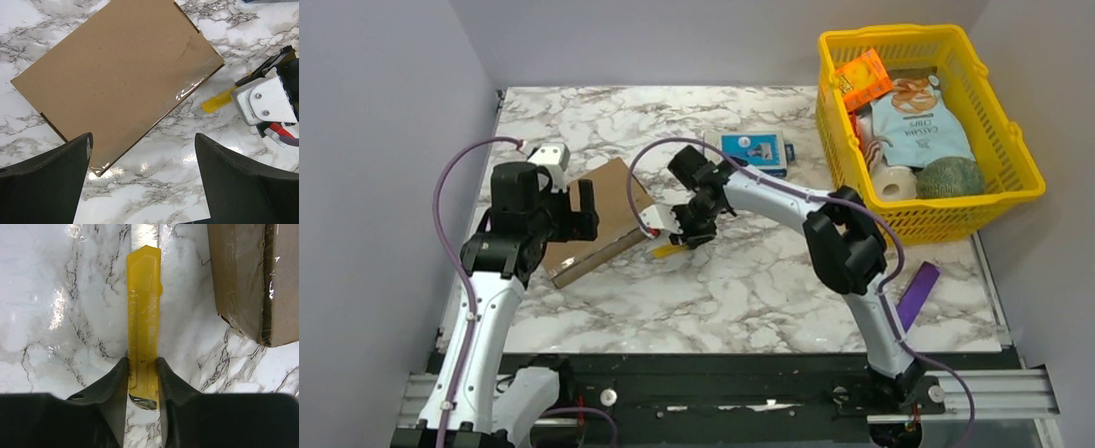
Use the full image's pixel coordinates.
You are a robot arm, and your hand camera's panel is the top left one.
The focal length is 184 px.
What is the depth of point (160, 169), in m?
0.34
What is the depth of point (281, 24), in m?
0.36
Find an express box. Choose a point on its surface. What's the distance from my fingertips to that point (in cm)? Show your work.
Where the fingertips would meet: pixel (142, 137), depth ≈ 14.9 cm
Express box: pixel (117, 70), depth ≈ 26.8 cm
Forward = object depth - fingertip depth = 26.8 - 14.9 = 11.9 cm
Right of the fingertips ≈ -4.3 cm
Down from the fingertips ≈ -8.3 cm
Total distance = sqrt(forward^2 + right^2 + down^2) = sqrt(11.9^2 + (-4.3)^2 + (-8.3)^2) = 15.1 cm
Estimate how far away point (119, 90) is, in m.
0.27
